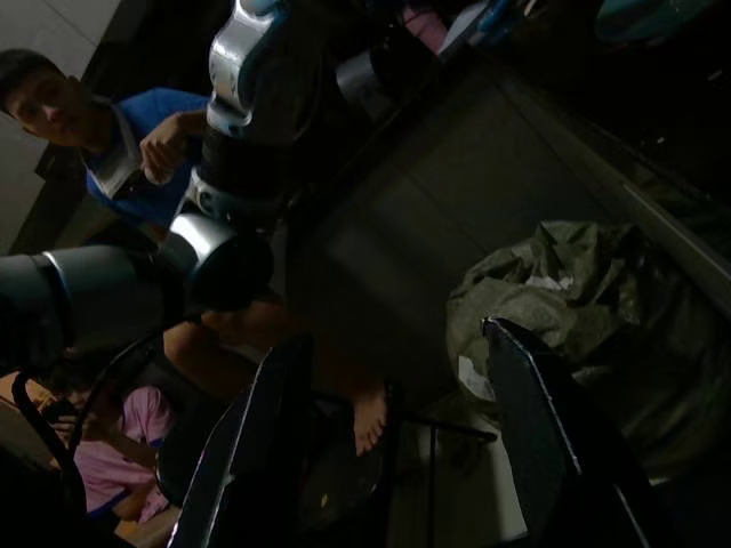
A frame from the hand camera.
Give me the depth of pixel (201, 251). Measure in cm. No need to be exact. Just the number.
30
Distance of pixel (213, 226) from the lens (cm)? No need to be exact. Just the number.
31
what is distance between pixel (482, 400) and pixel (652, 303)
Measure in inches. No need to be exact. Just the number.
15
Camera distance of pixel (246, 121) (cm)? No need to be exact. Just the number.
28
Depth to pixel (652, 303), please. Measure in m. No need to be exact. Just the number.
0.83
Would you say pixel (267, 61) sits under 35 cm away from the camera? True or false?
True
